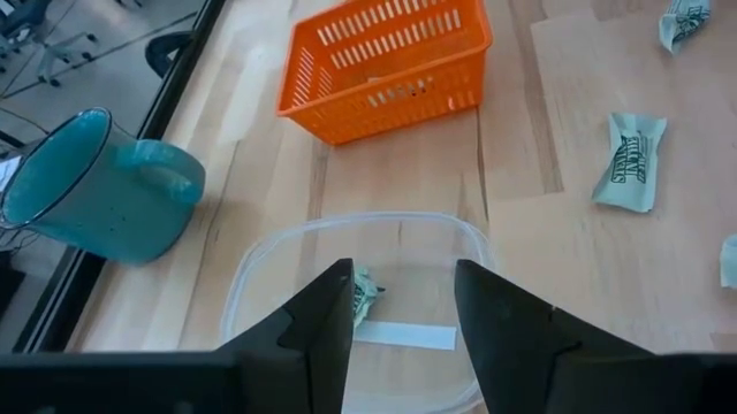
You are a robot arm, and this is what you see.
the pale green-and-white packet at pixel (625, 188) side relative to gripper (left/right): right
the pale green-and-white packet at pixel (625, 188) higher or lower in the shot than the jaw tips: higher
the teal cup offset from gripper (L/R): 8.1 in left
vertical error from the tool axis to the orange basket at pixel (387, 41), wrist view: 3.3 in up
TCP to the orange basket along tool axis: 10.2 in
